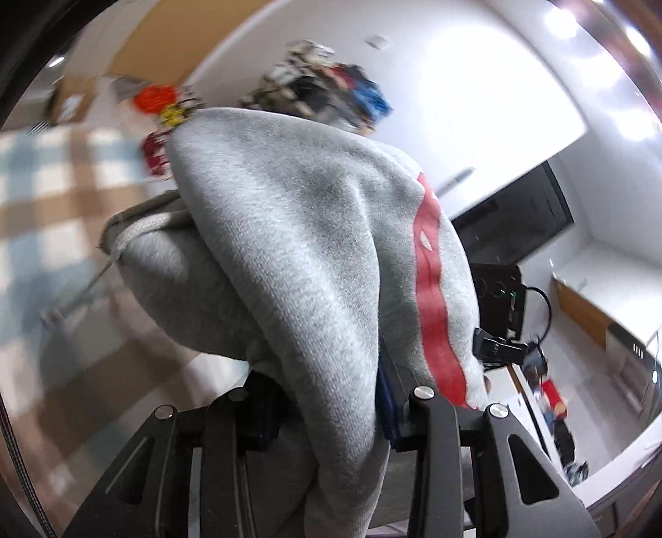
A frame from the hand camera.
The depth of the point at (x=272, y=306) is 7.7 cm.
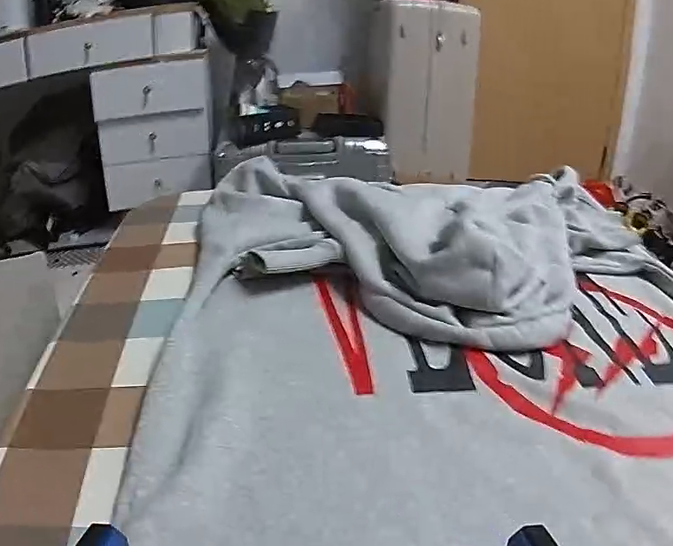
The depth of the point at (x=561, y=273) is 43.6 cm.
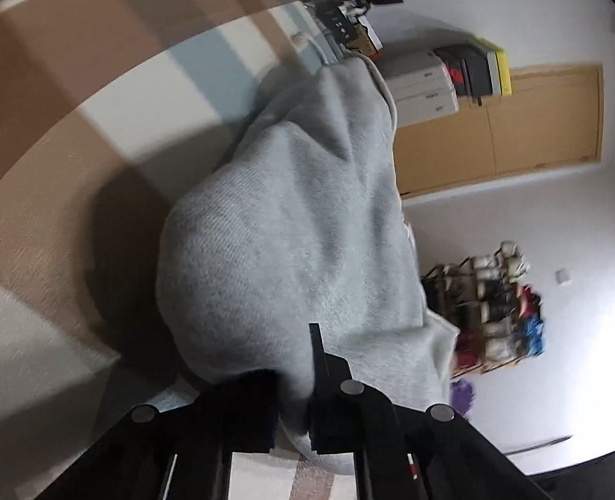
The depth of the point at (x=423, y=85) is 109.0 cm.
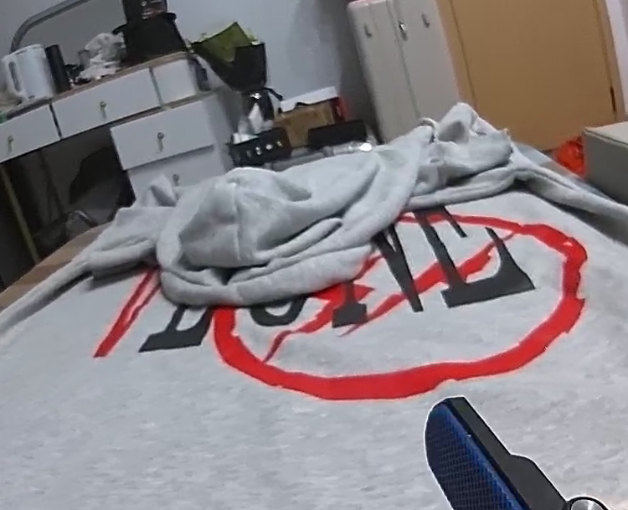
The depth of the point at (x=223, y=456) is 21.8 cm.
